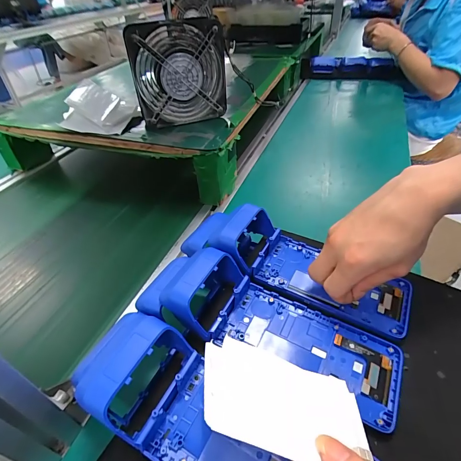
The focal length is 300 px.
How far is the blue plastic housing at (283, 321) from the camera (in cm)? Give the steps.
Edge pixels: (159, 274), (399, 395)
Actual span ≈ 26.2 cm
Span in the image = √((399 - 159)² + (395 - 274)²) = 269 px
Distance = focal length × actual span / span in the image = 300 × 26.2 / 269 = 29.2 cm
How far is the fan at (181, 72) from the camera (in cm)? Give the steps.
Edge pixels: (174, 20), (174, 125)
Actual span ≈ 17.8 cm
Span in the image = 125 - 20 = 105 px
Distance = focal length × actual span / span in the image = 300 × 17.8 / 105 = 50.9 cm
